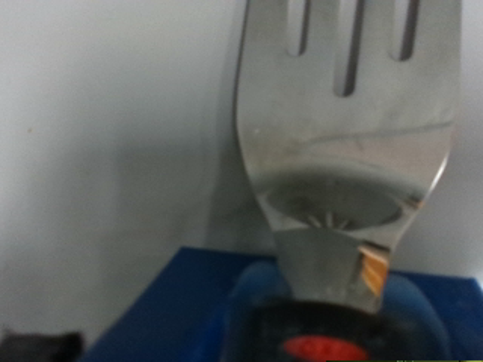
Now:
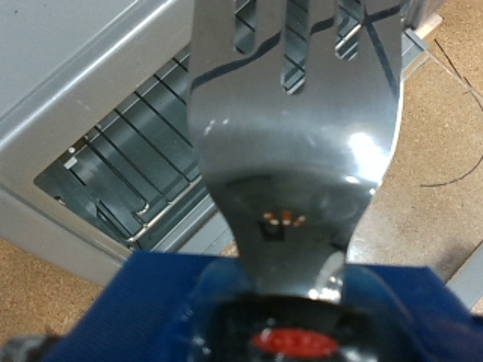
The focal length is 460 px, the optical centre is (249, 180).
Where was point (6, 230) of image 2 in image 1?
out of view
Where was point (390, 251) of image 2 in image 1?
out of view
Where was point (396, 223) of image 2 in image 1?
out of view
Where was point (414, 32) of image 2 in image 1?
out of view
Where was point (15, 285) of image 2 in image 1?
out of view
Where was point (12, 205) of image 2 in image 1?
out of view
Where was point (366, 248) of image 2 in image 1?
out of view
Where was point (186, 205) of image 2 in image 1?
out of view
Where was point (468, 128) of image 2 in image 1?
out of view
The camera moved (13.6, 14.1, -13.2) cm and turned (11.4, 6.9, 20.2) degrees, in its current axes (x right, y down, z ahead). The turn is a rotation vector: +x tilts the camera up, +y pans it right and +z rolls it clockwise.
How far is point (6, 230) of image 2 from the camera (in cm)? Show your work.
In image 1: out of view, so can't triangulate
Depth ≈ 20.2 cm
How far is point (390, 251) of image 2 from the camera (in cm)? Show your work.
In image 1: out of view, so can't triangulate
Depth ≈ 39.9 cm
